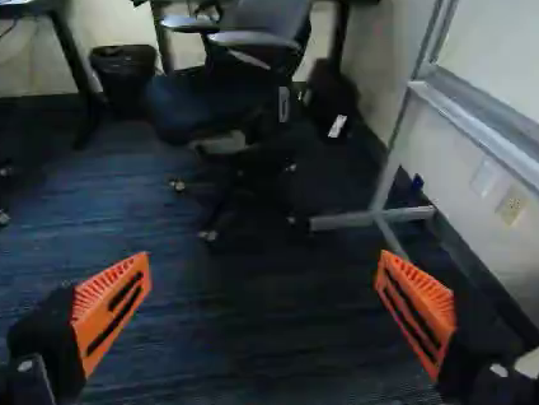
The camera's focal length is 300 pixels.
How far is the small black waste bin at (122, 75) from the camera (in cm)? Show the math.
True size ≈ 43.8 cm
Edges: (122, 46), (122, 117)
Apparent size = 117 − 46 = 71 px
Depth = focal length × true size / apparent size = 300 × 43.8 / 71 = 185.1 cm
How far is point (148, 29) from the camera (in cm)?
190.8
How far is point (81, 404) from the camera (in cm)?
82.9
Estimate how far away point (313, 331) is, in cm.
98.5
